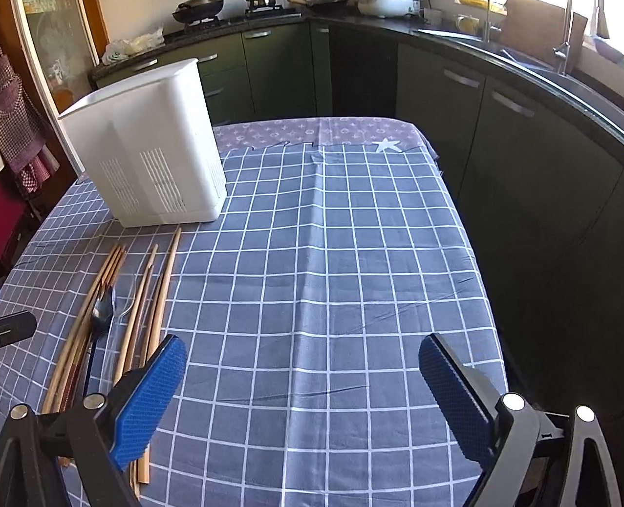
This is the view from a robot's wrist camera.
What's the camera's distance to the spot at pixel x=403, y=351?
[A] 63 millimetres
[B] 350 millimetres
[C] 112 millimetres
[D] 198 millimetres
D
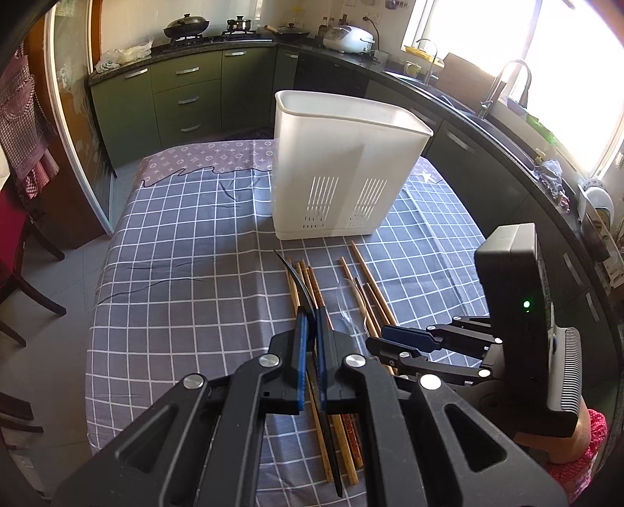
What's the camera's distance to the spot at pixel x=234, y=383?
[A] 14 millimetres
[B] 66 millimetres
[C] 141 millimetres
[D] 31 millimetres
B
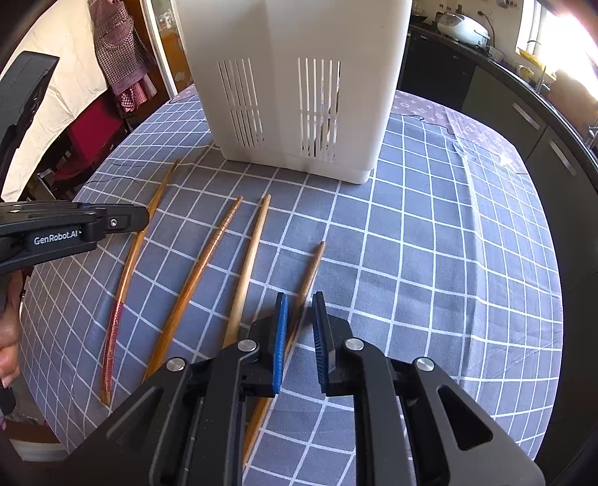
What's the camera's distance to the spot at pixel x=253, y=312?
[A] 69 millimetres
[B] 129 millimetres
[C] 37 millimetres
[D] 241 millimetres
B
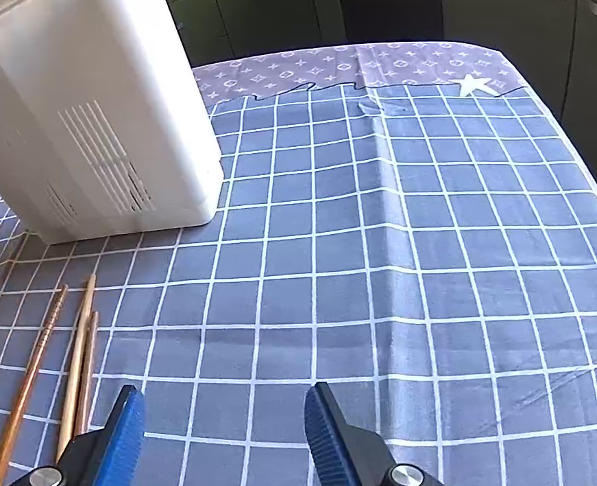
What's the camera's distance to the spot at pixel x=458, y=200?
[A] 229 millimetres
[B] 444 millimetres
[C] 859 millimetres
A
